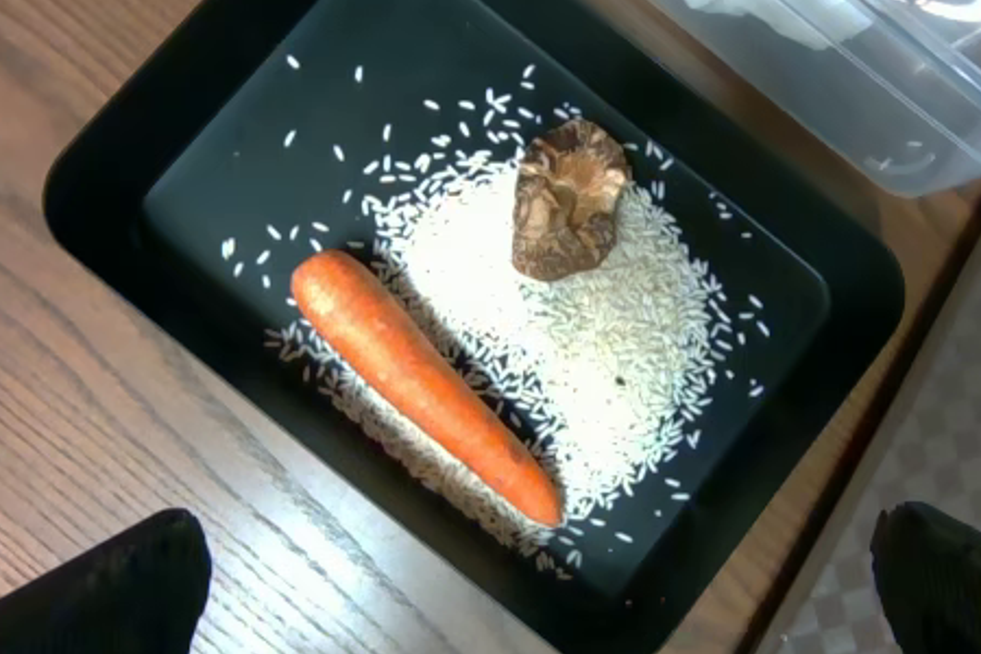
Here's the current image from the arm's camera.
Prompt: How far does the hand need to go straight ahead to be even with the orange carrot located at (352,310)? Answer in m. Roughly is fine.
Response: 0.15 m

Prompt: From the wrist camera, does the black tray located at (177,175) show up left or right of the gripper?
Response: left

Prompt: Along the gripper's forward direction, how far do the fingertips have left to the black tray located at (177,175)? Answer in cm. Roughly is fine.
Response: 21 cm

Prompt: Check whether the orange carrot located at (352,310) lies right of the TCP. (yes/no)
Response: no

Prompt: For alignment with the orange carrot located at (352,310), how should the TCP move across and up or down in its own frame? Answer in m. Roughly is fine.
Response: left: 0.07 m, down: 0.05 m

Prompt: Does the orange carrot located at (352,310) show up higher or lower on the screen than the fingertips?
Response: higher

